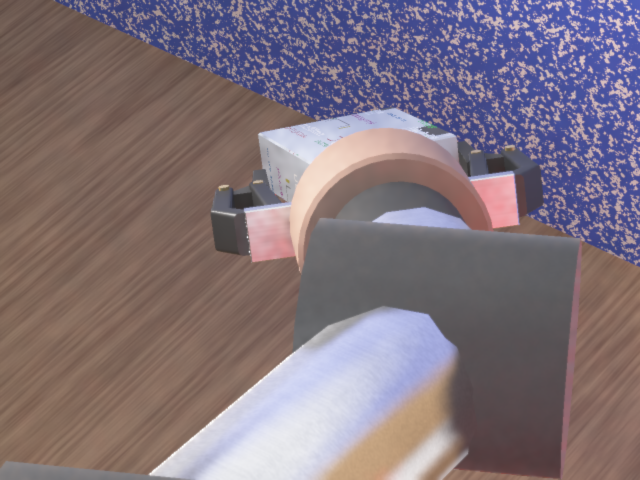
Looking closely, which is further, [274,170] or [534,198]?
[274,170]

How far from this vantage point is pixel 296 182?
3.154ft

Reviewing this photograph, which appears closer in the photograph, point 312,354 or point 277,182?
point 312,354

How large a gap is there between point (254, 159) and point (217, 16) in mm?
88

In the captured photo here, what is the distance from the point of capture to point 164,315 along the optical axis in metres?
1.092

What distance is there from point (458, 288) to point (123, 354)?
420 millimetres

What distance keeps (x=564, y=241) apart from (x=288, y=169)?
0.938ft

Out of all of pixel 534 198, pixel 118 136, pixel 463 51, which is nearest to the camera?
pixel 534 198

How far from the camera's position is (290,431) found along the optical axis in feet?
2.051

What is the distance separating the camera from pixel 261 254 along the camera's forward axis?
0.883 m

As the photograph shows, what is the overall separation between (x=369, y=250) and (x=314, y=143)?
11.03 inches

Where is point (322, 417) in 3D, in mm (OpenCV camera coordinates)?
(1, 53, 633)

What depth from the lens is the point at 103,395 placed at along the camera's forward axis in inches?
41.47

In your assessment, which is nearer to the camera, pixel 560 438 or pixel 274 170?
pixel 560 438

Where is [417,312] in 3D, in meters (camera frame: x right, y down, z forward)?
(0.031, 0.023, 0.679)

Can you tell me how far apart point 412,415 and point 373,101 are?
524 millimetres

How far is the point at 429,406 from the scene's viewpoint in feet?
2.162

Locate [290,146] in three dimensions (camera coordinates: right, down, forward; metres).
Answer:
(-0.013, -0.043, 0.970)

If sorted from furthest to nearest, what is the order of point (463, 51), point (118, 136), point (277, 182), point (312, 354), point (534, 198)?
point (118, 136) → point (463, 51) → point (277, 182) → point (534, 198) → point (312, 354)

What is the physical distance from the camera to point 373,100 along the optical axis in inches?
45.67

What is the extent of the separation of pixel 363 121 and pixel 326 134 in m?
0.025

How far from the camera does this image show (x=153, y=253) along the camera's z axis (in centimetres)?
112.7

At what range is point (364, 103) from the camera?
1166mm
